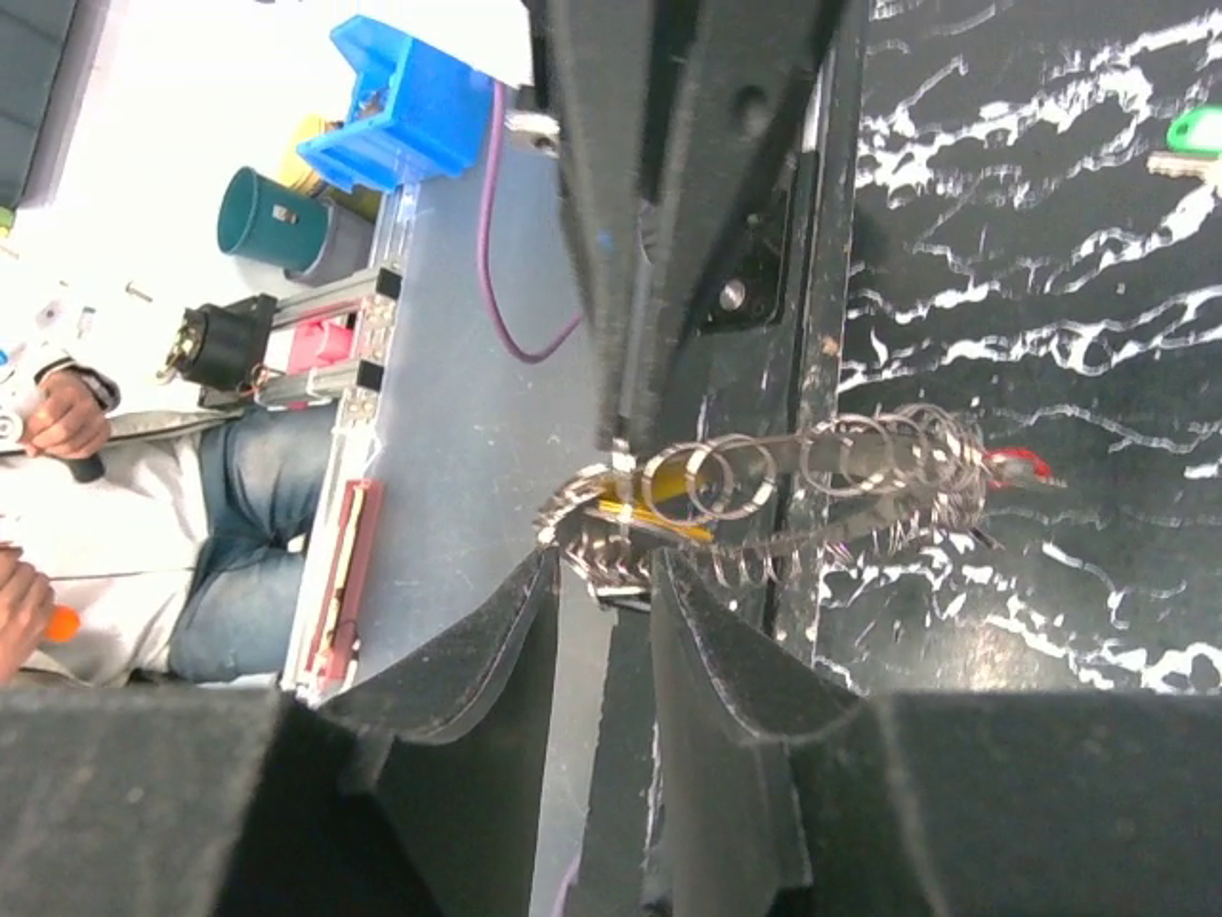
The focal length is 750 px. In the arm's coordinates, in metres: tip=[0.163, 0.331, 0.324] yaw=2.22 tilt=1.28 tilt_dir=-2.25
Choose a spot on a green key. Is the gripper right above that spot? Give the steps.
Green key: at (1194, 132)
Going straight down, the gripper lands at: (994, 659)
Error right in the picture ≈ 0.132 m
Error up in the picture ≈ 0.244 m
Picture right, in the arm's axes = (cos(yaw), sin(yaw)) = (cos(2.22), sin(2.22)) = (-0.605, 0.797)
Picture up, in the arm's axes = (-sin(yaw), cos(yaw)) = (-0.797, -0.605)
Move = error right * picture right + error up * picture up = 0.132 * (-0.605, 0.797) + 0.244 * (-0.797, -0.605) = (-0.274, -0.042) m
Target = tip + move = (0.163, 0.331) + (-0.274, -0.042) = (-0.111, 0.289) m
Length of the move = sqrt((-0.274)^2 + (-0.042)^2) = 0.277 m
Lined up (within 0.02 m)? 0.277 >= 0.02, so no
